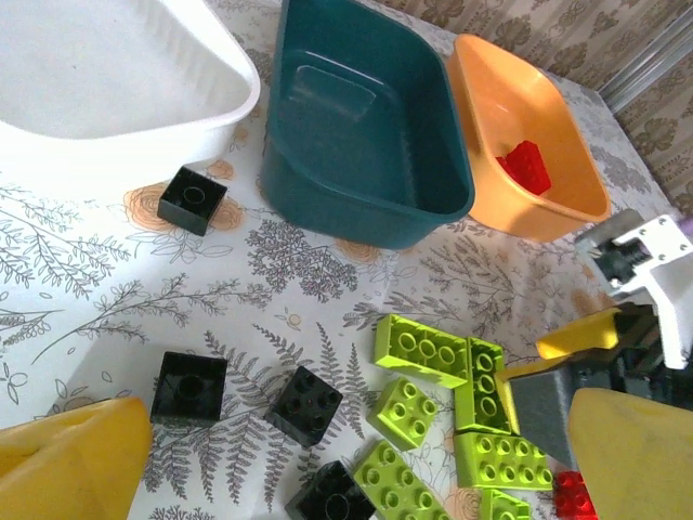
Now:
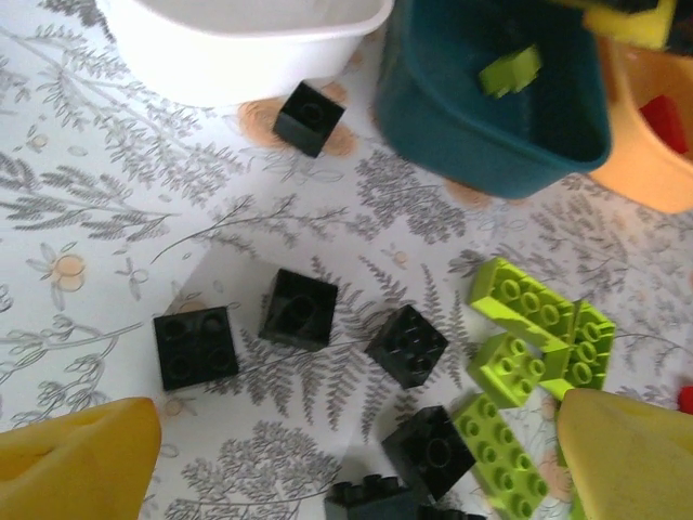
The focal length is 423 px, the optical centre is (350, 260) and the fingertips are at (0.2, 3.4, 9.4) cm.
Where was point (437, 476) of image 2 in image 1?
out of view
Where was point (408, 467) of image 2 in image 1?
out of view
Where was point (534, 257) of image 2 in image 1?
[426, 300]
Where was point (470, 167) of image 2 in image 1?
[353, 228]
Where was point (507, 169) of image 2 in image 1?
[385, 227]
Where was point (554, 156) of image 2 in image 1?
[421, 212]
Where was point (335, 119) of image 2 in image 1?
[217, 199]
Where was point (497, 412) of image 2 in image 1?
[398, 455]
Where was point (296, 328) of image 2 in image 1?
[186, 408]
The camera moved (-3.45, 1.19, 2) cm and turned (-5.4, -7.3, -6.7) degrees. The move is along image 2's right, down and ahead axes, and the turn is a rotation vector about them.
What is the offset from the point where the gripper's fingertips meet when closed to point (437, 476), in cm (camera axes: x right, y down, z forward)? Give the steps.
Same point in image 1: out of view, so can't triangulate
Depth by eye ≈ 20.2 cm
Right of the camera = (x - centre x) × depth / focal length = (437 - 350) × 20.2 / 423 = 4.2 cm
Down from the camera = (y - centre y) × depth / focal length = (476 - 260) × 20.2 / 423 = 10.3 cm
From the fingertips = (right, down, depth) - fingertips = (4.2, 10.3, 20.2) - (0.2, 3.4, 9.4) = (4.0, 6.9, 10.8) cm
Would closing now pinch that exact spot? no
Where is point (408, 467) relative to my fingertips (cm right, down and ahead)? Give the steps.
Same point in image 1: out of view, so can't triangulate
Depth by eye ≈ 19.6 cm
Right of the camera = (x - centre x) × depth / focal length = (408 - 350) × 19.6 / 423 = 2.7 cm
Down from the camera = (y - centre y) × depth / focal length = (467 - 260) × 19.6 / 423 = 9.6 cm
From the fingertips = (right, down, depth) - fingertips = (2.7, 9.6, 19.6) - (0.2, 3.4, 9.4) = (2.5, 6.2, 10.2) cm
Would closing now pinch that exact spot? no
